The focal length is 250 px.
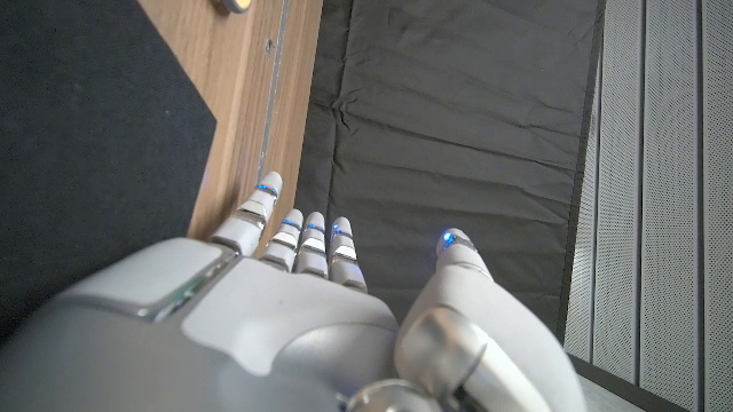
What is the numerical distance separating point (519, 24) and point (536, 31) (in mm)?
56

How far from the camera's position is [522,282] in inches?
26.31

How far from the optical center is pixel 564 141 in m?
0.693

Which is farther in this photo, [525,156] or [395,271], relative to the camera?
[525,156]

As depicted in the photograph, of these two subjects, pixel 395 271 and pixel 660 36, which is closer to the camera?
pixel 395 271

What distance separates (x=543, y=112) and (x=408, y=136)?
39.5cm

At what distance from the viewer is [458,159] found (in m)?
0.623

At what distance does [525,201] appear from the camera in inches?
26.37

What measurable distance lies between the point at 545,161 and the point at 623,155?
0.228m

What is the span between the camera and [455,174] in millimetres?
620

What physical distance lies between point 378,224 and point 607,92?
0.713m

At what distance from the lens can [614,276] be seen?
695 mm

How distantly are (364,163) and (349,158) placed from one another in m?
0.035

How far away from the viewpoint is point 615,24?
0.683 metres

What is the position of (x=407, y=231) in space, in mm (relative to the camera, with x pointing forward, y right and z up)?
(595, 107, -42)

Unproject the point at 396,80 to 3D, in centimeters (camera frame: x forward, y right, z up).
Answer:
(58.7, 8.2, 28.2)

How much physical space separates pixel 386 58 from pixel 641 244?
0.836 meters

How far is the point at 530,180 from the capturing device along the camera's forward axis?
0.672m

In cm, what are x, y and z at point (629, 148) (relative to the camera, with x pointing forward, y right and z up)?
(69.9, 73.8, 16.3)

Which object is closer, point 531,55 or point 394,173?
point 394,173

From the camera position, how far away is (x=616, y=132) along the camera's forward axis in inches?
27.26
